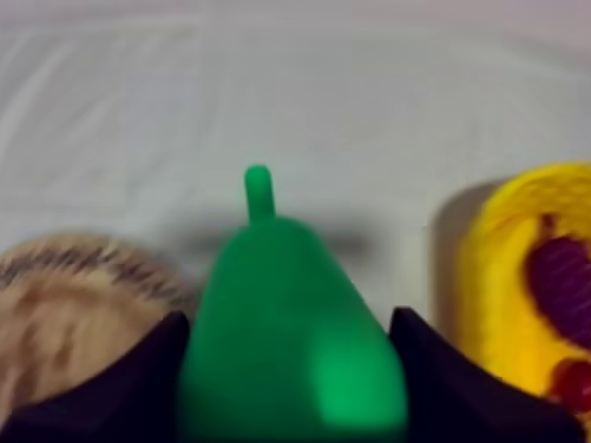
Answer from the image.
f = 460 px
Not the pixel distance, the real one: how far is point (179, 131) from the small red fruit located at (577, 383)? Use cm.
40.7 cm or so.
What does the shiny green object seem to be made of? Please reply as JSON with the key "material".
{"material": "plastic"}
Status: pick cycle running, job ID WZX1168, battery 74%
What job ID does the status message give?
WZX1168
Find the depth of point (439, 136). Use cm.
Somewhere near 39.5 cm.
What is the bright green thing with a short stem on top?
a toy pear
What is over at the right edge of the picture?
It is a yellow basket or bowl with a few things in it.
